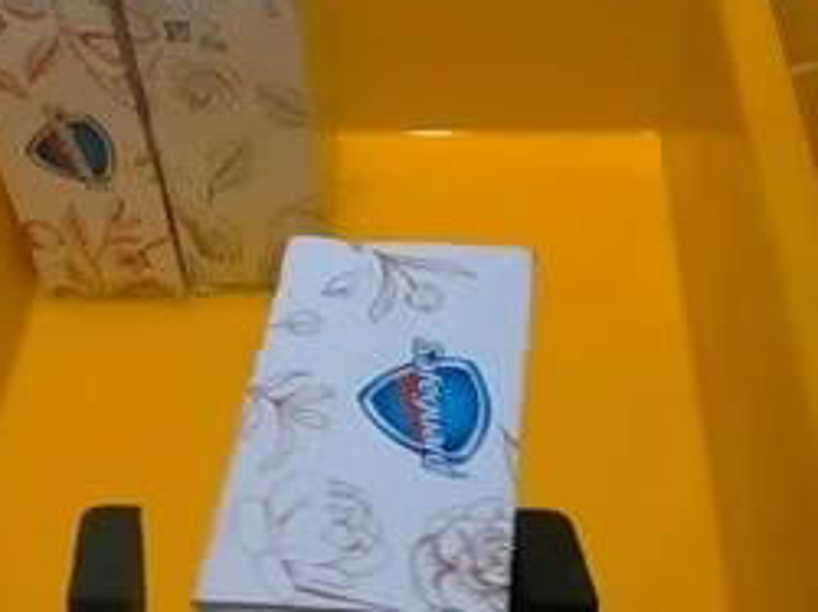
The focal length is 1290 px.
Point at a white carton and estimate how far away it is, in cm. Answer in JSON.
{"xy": [355, 584], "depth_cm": 14.8}
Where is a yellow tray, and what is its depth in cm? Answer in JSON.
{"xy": [551, 54], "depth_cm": 32.6}
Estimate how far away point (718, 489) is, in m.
0.262
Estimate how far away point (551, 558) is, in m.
0.156
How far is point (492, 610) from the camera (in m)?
0.146
